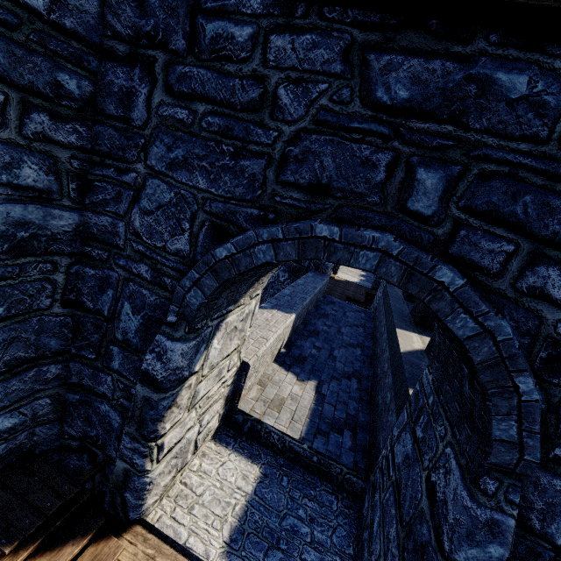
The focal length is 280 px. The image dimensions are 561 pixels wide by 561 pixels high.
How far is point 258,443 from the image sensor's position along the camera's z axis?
5.37m

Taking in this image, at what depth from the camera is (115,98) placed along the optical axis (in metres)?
2.67

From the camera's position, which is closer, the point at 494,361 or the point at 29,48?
the point at 494,361

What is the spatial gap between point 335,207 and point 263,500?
15.2ft

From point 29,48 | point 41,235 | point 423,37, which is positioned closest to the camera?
point 423,37

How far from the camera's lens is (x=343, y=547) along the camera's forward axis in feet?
13.5

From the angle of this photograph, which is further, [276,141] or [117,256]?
[117,256]

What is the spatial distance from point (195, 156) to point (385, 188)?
5.58 ft

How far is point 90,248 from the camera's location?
3.08m

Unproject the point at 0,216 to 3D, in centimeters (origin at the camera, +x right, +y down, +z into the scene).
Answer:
(-241, -55, 242)

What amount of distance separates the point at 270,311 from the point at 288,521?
4.45 m

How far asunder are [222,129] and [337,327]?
9.45 metres

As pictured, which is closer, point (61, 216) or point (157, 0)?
point (157, 0)

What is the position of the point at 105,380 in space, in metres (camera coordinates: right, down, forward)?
(-2.18, 1.25, 3.50)

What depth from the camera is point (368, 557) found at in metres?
3.61

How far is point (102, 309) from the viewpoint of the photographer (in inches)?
130

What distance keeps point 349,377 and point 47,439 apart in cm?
644

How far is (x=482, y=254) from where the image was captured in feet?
6.59

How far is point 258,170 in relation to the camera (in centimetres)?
241

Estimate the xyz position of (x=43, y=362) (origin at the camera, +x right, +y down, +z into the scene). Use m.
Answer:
(-2.76, 0.95, 3.26)

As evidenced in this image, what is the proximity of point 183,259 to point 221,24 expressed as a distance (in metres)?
2.02

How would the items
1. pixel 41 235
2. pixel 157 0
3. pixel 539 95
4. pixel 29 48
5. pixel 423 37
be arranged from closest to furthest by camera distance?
pixel 539 95, pixel 423 37, pixel 29 48, pixel 157 0, pixel 41 235

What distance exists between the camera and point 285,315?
25.5 ft
